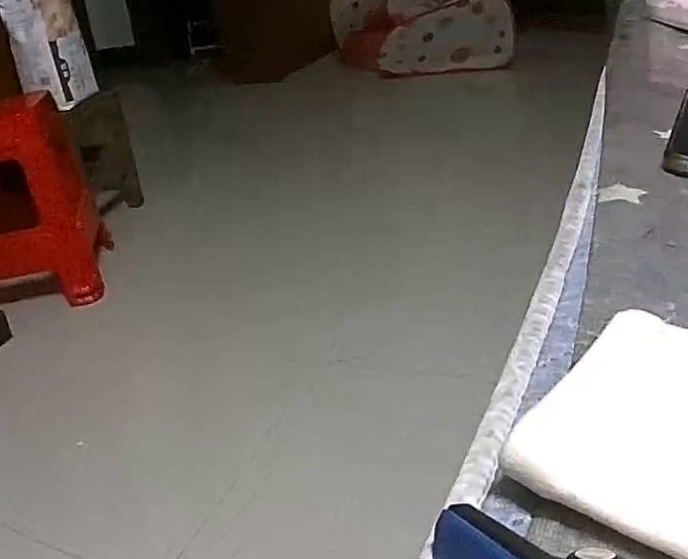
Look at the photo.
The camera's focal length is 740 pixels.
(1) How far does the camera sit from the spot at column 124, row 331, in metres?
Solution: 1.619 m
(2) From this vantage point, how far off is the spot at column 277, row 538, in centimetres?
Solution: 104.8 cm
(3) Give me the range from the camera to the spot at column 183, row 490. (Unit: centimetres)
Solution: 115.1 cm
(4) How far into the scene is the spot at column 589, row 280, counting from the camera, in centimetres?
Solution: 25.6 cm
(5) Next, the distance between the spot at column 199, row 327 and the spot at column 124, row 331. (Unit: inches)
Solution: 7.0 in
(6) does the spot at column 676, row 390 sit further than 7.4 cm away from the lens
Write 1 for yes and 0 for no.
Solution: 1
